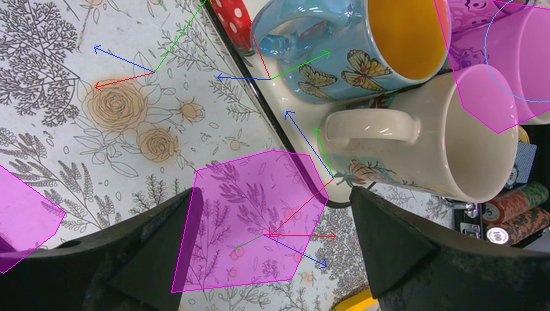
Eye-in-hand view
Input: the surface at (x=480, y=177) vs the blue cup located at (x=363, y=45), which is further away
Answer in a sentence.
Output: The surface at (x=480, y=177) is deeper.
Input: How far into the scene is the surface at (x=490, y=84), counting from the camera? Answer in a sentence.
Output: The surface at (x=490, y=84) sits about 19.5 cm away.
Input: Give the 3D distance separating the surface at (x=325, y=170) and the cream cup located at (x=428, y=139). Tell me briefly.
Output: About 13.5 cm, straight-line.
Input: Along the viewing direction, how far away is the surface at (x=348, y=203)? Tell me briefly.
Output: Roughly 29.3 cm.
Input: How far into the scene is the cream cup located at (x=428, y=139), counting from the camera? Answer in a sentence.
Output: The cream cup located at (x=428, y=139) sits about 17.2 cm away.
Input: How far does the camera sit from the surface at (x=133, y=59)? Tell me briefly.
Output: Roughly 21.3 cm from the viewpoint.
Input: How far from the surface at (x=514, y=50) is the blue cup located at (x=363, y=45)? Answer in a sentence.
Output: They're about 12.3 cm apart.
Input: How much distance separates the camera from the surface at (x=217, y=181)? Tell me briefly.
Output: Roughly 24.8 cm.
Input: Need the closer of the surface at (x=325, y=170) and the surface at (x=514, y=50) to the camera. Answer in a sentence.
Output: Pretty sure it's the surface at (x=514, y=50).
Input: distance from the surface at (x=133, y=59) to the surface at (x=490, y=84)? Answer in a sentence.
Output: It comes to 26.2 cm.
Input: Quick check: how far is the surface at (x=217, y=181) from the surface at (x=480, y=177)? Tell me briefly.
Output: ~21.0 cm
